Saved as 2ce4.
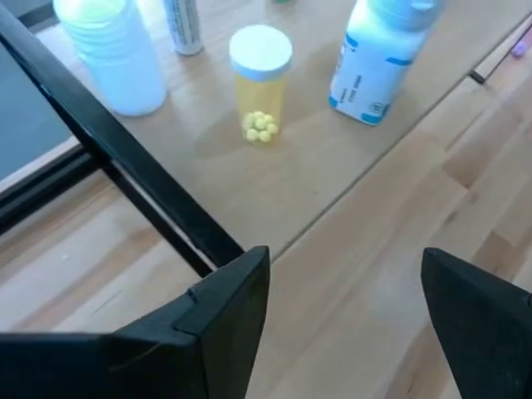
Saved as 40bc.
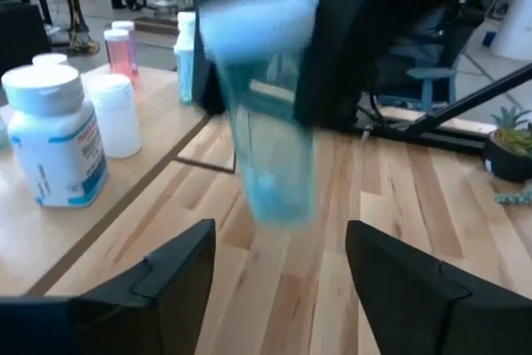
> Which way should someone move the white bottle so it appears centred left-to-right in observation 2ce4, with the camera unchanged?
Left
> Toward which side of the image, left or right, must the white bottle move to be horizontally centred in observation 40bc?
Right
